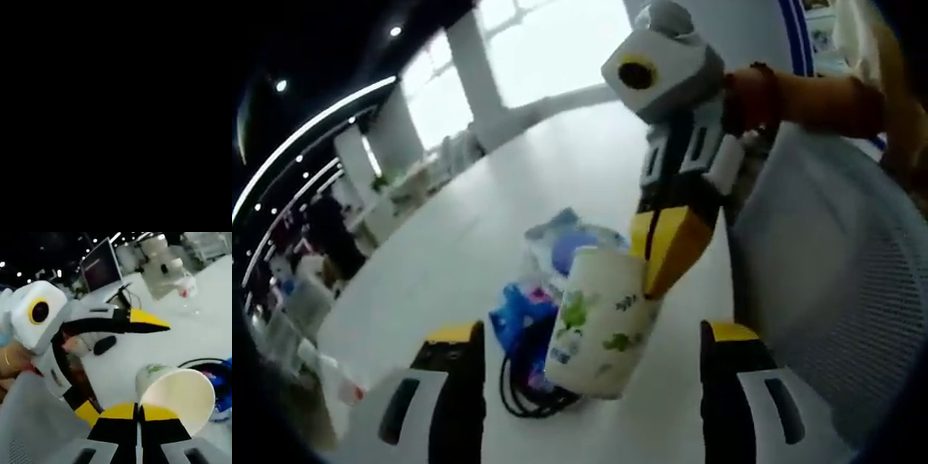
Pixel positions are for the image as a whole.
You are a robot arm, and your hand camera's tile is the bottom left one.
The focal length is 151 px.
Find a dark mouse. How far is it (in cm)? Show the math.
Pixel: (103, 344)
Opposite edges: (93, 352), (115, 337)
Span in pixels = √((115 − 93)² + (352 − 337)²) = 27 px
Actual span ≈ 9.8 cm
Distance from the camera = focal length × actual span ÷ span in pixels = 151 × 9.8 ÷ 27 = 54.8 cm
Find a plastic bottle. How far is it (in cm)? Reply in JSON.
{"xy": [186, 288], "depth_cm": 39.2}
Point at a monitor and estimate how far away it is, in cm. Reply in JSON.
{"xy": [100, 263], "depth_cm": 68.1}
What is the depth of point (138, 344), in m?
0.458
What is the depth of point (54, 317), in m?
0.144
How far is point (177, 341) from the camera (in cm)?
37.7
